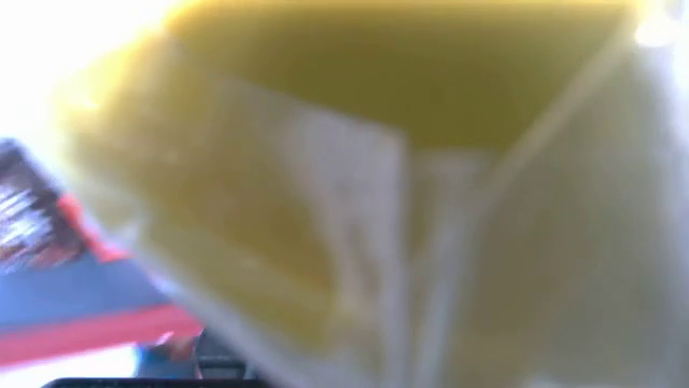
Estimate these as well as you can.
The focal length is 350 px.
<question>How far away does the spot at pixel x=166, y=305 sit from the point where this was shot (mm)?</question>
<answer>Approx. 375 millimetres</answer>
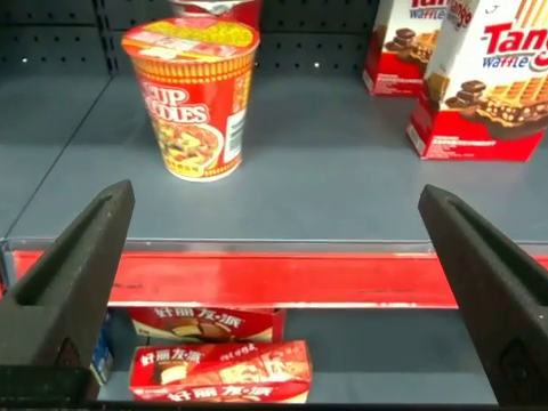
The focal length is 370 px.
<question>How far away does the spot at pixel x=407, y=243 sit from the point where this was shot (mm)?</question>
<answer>Approx. 265 millimetres</answer>
